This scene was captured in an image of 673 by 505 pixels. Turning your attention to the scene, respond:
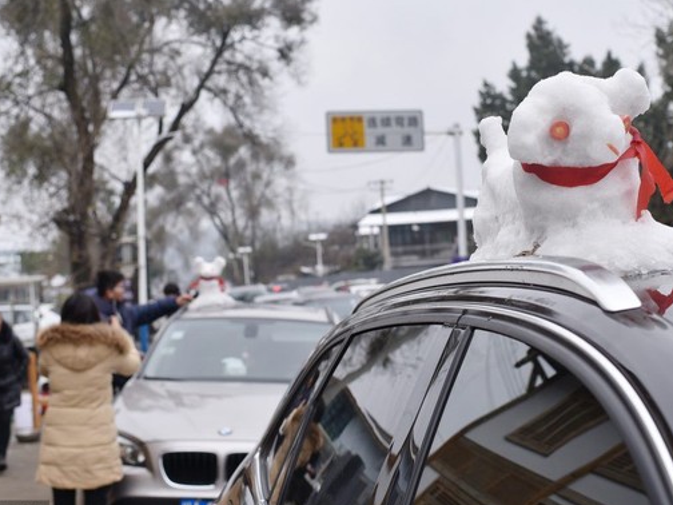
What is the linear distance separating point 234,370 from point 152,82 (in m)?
18.6

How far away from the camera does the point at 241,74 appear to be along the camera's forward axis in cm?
2666

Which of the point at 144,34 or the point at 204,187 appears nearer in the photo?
the point at 144,34

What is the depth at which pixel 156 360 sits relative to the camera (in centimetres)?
734

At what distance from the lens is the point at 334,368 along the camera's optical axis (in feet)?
8.56

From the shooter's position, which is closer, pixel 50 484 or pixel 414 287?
pixel 414 287

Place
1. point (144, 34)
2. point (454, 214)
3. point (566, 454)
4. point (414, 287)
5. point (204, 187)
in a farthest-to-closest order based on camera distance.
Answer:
point (204, 187) > point (454, 214) > point (144, 34) > point (414, 287) > point (566, 454)

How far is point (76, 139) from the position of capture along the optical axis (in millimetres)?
21759

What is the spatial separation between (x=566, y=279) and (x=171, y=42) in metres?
24.4

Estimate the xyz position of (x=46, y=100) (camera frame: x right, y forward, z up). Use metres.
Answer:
(-6.43, 22.17, 3.36)

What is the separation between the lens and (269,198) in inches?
2256

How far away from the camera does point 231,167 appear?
176 ft

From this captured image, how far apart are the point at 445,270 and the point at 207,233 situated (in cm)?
6307

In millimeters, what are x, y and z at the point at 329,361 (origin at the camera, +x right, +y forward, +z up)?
(-20, 2694, -294)

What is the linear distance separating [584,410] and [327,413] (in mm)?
1190

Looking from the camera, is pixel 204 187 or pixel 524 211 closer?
pixel 524 211

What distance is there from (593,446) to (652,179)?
1.14m

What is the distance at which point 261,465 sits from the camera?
9.77 feet

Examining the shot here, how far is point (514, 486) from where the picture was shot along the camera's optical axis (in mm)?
1519

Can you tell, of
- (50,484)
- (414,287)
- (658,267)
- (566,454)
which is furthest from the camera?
(50,484)

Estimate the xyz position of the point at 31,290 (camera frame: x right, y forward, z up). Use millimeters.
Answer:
(-5218, 17197, -650)

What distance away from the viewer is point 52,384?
549cm

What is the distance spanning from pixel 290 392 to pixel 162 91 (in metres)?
23.1
